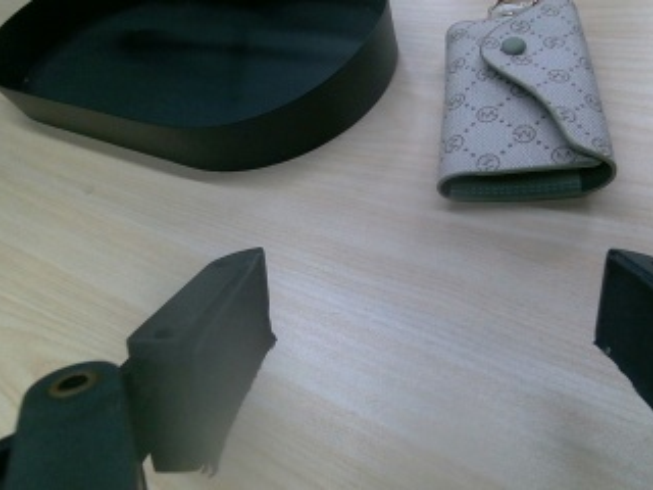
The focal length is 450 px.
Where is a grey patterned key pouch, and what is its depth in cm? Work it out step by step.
Location: (527, 152)
Edge pixels: (447, 101), (598, 101)
Size in the image = 598 − 447 = 151 px
Physical size ≈ 5.9 cm
Distance = focal length × physical size / size in the image = 450 × 5.9 / 151 = 17.6 cm
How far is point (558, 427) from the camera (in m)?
0.130
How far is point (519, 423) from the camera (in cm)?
13.3
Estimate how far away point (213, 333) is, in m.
0.071
